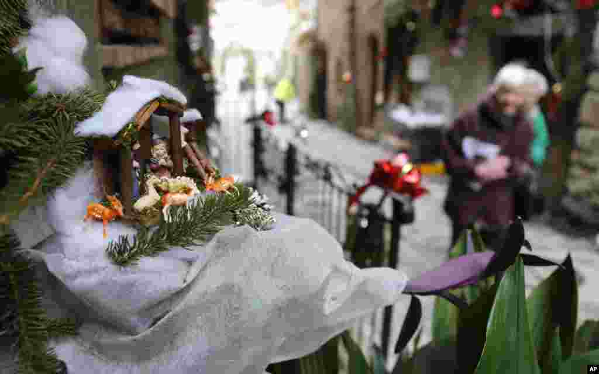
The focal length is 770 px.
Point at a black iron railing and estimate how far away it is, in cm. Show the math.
Pixel: (329, 205)
Edge pixels: (254, 133), (396, 266)
Apparent size = sqrt((396 - 254)^2 + (266 - 133)^2) = 195 px
Actual size ≈ 74.9 cm
Depth = focal length * actual size / apparent size = 770 * 74.9 / 195 = 295.8 cm
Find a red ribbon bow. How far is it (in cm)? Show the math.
Pixel: (393, 178)
Edge pixels: (350, 197), (420, 173)
Apparent size = sqrt((420 - 350)^2 + (197 - 173)^2) = 74 px
Actual size ≈ 24.0 cm
Depth = focal length * actual size / apparent size = 770 * 24.0 / 74 = 249.7 cm
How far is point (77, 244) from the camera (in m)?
1.560
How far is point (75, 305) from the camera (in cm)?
159.7
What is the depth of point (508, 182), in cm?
369.4
